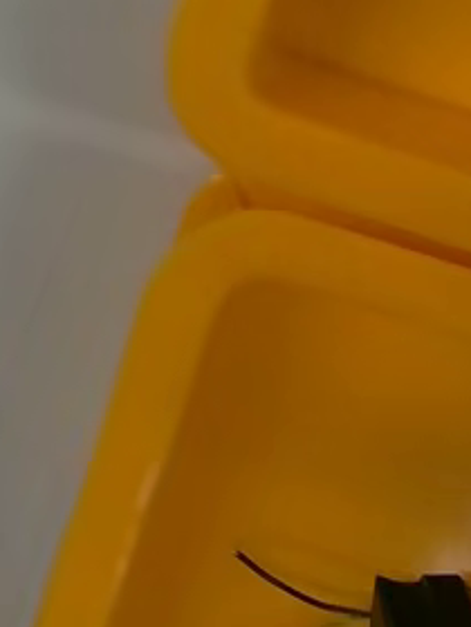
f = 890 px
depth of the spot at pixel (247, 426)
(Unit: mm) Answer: About 275 millimeters.
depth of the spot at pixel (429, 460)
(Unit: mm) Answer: About 278 millimeters.
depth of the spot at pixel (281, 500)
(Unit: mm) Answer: About 285 millimeters.
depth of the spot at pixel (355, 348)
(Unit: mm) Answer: About 264 millimeters.
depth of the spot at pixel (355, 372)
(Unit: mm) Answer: About 267 millimeters.
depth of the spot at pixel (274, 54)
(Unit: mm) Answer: About 225 millimeters.
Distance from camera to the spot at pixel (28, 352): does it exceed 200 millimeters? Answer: Yes
